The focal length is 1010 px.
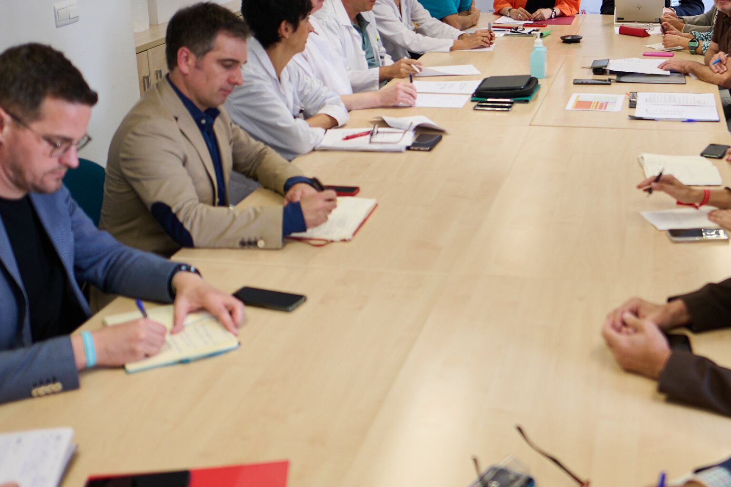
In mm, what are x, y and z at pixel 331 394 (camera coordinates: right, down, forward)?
(-61, 298, 2061)

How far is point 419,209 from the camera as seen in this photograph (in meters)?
3.16

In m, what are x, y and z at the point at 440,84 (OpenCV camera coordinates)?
(0.38, -0.79, 4.97)

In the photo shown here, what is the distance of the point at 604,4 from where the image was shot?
7530 mm

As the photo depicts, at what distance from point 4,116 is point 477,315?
3.69ft

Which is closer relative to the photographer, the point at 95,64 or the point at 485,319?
the point at 485,319

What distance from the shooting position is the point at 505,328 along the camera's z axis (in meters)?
2.30

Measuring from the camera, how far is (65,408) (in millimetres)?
2074

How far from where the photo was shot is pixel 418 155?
3.77 metres

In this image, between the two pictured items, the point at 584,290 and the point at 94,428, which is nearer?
the point at 94,428

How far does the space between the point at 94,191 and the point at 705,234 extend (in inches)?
75.6

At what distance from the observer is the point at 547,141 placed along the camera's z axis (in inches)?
153

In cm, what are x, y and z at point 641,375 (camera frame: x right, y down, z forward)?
(57, 27, 207)

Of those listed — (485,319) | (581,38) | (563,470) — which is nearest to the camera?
(563,470)

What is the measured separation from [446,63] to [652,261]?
3.07 metres

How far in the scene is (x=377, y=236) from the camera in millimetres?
2943

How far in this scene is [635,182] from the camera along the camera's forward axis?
332cm

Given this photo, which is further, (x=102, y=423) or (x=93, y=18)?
(x=93, y=18)

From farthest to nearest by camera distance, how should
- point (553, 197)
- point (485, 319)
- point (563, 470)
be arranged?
point (553, 197)
point (485, 319)
point (563, 470)

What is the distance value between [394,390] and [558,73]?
3.50 meters

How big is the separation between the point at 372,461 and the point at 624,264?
3.64ft

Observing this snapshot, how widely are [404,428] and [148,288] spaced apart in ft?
3.00

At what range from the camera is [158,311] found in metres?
2.51
